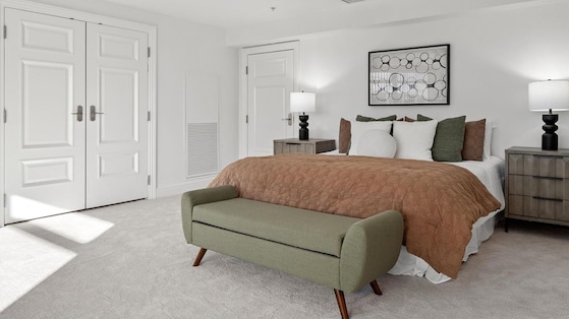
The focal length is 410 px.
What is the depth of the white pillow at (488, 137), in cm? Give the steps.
Edge pixels: (489, 121), (486, 159)
Real size ≈ 37.5 cm
Size in the image = sqrt((489 - 486)^2 + (159 - 121)^2) = 38 px
Distance = focal length * real size / size in the image = 410 * 37.5 / 38 = 404.6 cm
